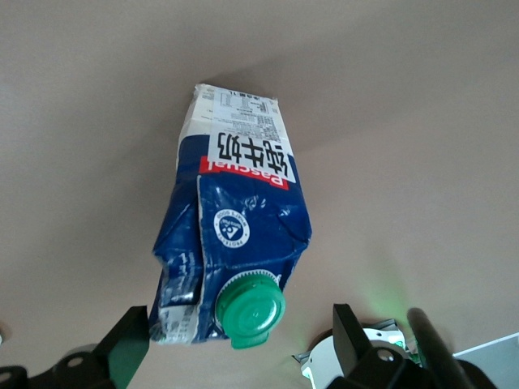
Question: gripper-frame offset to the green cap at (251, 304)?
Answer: 0.6 centimeters to the right, then 1.6 centimeters up, then 2.7 centimeters back

